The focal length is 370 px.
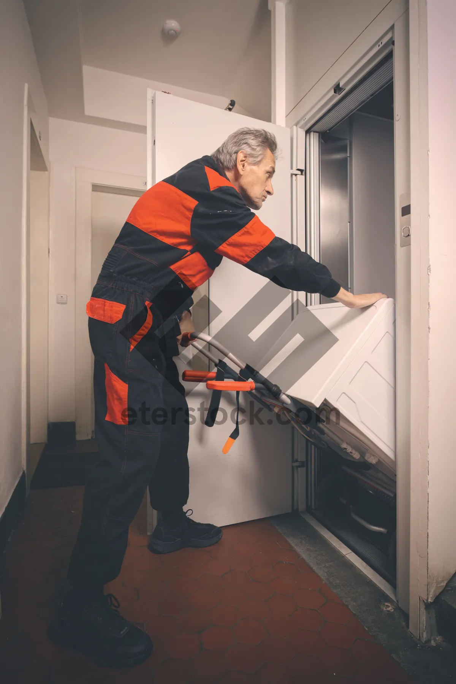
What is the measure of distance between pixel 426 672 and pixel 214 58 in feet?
11.6

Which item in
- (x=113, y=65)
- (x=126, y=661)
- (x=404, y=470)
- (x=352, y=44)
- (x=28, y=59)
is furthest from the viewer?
(x=113, y=65)

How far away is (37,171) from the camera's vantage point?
296cm

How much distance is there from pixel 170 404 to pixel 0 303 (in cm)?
84

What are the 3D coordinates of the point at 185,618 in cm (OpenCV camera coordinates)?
(-14, 92, 124)

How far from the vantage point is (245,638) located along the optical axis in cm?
116

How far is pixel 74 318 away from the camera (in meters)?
3.19

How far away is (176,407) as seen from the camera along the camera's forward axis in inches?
62.2

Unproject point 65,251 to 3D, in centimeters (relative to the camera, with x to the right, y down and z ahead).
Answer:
(-137, -76, 315)

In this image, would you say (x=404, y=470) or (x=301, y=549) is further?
(x=301, y=549)

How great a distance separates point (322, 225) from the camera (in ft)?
6.58

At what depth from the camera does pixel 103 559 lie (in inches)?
42.5

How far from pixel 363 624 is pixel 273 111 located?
7.74 ft

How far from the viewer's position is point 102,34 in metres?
2.54

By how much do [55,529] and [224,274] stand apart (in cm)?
146

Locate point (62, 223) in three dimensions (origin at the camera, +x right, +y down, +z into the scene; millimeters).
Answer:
(-1389, -994, 3135)

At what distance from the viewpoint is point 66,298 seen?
3166 millimetres

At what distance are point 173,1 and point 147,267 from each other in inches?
85.4

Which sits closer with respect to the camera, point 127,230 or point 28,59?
point 127,230

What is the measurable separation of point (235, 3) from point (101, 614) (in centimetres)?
313

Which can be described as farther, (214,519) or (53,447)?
(53,447)

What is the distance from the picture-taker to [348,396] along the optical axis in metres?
1.17

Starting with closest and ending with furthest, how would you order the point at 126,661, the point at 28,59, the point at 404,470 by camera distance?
the point at 126,661, the point at 404,470, the point at 28,59
